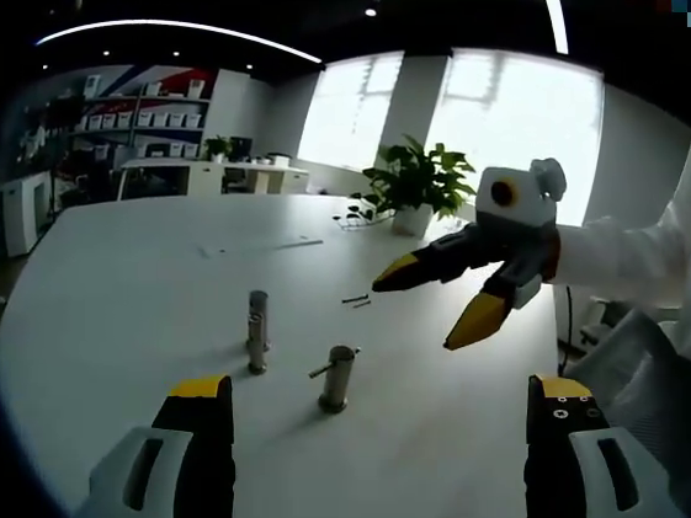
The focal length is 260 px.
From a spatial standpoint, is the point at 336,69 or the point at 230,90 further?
the point at 230,90

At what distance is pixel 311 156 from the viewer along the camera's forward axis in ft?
13.260

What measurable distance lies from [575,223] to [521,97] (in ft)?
4.360

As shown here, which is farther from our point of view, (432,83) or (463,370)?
(432,83)

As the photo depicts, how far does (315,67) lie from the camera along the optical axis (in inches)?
147.52

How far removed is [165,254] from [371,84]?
3658 millimetres

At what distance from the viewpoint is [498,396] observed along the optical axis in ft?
0.770

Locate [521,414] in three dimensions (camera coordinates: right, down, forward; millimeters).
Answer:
(196, 179, 206)

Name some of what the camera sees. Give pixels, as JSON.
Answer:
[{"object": "potted plant", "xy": [418, 187]}]

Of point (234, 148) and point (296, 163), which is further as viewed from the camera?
point (296, 163)

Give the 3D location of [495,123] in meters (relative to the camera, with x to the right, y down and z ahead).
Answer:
(1.431, -1.360, 1.991)

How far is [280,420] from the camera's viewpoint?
0.599 feet

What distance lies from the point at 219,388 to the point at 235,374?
0.151 metres

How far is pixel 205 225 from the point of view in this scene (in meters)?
0.581

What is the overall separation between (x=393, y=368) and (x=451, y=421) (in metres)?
0.091

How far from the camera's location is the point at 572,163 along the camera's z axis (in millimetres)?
1530

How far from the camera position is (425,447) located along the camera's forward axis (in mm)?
173

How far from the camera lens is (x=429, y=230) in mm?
1111
